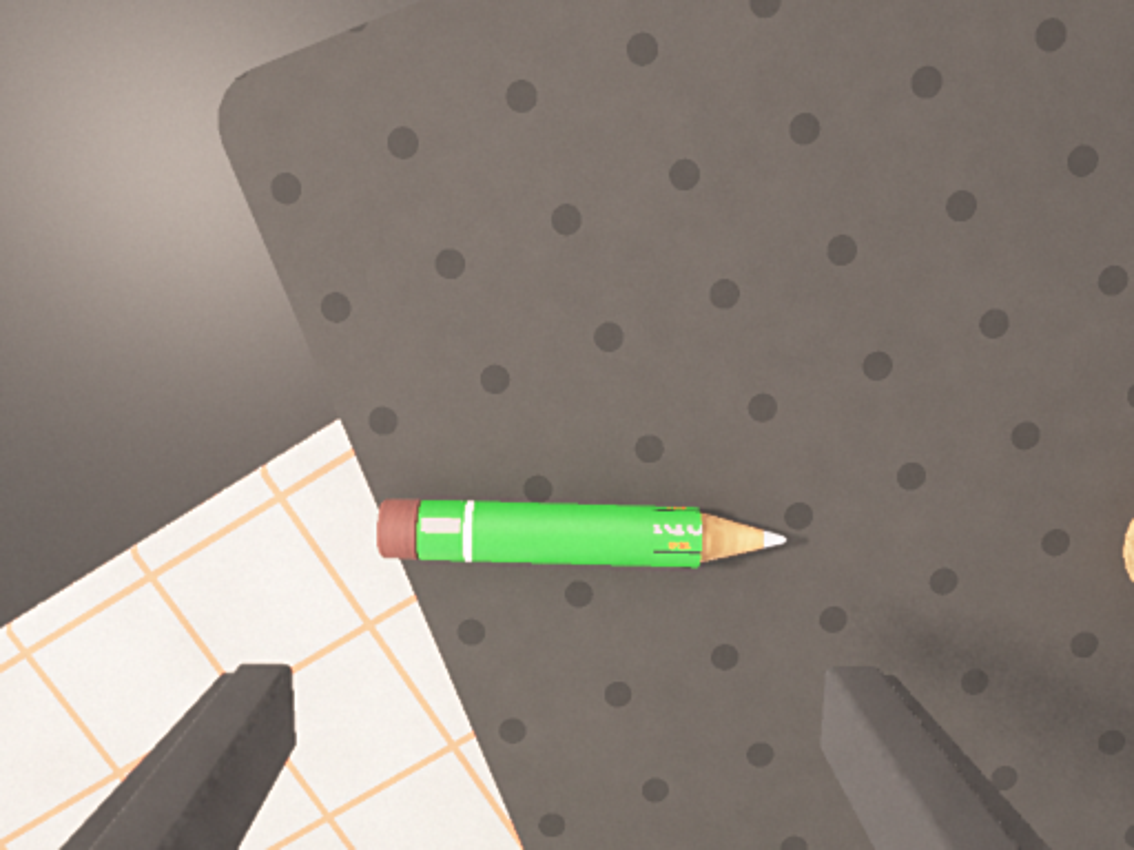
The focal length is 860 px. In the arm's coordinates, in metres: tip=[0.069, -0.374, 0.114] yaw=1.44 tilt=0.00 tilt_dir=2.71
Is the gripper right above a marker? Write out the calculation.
Marker: pixel (559, 534)
Spot straight below the gripper: (560, 477)
Offset right in the image ≈ 0.000 m
Offset up in the image ≈ -0.012 m
Image right, in the arm's axes = (cos(yaw), sin(yaw)) = (cos(1.44), sin(1.44)) = (0.130, 0.991)
Image up, in the arm's axes = (-sin(yaw), cos(yaw)) = (-0.991, 0.130)
Move = offset right · image right + offset up · image up = 0.000 · (0.130, 0.991) + (-0.012) · (-0.991, 0.130) = (0.012, -0.002) m
New position = tip + move = (0.069, -0.374) + (0.012, -0.002) = (0.081, -0.376) m
Distance to move = √(0.012² + (-0.002)²) = 0.012 m
Lined up (within 0.02 m)? 0.012 < 0.02, so yes
